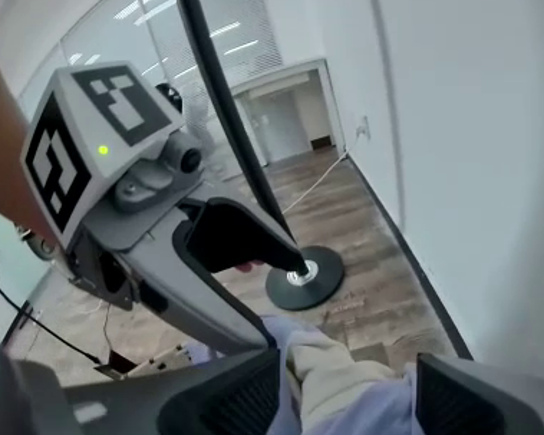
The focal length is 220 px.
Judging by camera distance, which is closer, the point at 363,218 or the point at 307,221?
the point at 363,218

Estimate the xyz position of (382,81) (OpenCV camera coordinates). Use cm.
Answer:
(24.8, -35.4, 45.8)

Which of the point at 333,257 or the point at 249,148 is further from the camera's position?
the point at 333,257

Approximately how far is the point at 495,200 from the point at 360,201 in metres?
0.840

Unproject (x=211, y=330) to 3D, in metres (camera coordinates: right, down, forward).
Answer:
(-0.033, 0.056, 0.105)

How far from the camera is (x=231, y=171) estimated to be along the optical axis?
239.1cm

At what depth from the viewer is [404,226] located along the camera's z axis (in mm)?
581

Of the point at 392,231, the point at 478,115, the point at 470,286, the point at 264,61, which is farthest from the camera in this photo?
the point at 264,61

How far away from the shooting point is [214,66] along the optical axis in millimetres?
469

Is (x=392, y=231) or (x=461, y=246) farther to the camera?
(x=392, y=231)

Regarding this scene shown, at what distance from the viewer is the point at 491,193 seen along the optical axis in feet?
0.571

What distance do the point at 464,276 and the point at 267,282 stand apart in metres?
0.650

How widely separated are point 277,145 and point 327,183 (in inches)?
37.44

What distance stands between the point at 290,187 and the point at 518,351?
1429mm

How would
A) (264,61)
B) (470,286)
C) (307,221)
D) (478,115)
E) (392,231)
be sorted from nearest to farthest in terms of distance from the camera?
(478,115), (470,286), (392,231), (307,221), (264,61)

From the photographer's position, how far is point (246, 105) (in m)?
1.951

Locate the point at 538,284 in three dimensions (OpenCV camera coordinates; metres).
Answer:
(0.265, 0.062, 0.104)

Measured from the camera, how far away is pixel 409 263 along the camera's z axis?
57.6 cm

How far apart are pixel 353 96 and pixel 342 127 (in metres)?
0.637

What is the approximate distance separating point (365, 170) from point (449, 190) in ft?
2.449

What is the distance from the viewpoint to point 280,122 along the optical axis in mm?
1976

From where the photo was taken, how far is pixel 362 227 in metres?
0.836

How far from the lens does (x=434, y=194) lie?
341 millimetres
